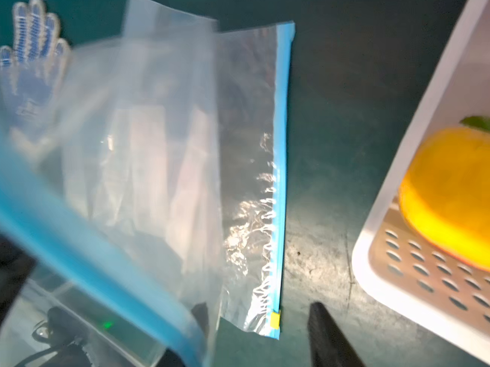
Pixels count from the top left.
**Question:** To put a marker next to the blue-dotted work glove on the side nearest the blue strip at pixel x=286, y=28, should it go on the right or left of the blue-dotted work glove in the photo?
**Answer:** right

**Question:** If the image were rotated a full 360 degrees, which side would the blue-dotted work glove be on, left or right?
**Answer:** left

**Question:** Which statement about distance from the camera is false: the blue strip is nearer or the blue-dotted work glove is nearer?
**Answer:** the blue-dotted work glove is nearer

